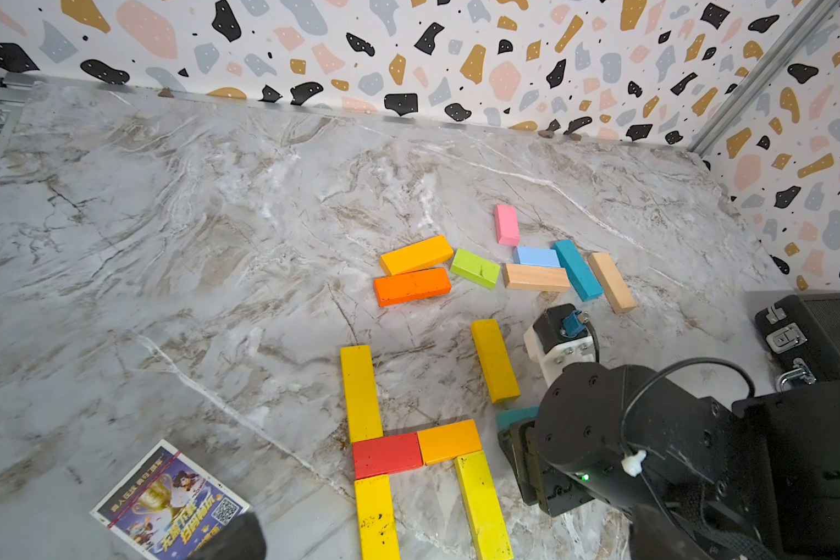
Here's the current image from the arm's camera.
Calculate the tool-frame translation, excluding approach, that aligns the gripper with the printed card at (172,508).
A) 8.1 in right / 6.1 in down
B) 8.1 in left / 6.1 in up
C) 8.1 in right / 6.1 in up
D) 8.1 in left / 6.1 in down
D) 8.1 in left / 6.1 in down
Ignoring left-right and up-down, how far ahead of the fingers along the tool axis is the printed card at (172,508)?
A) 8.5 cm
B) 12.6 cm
B) 12.6 cm
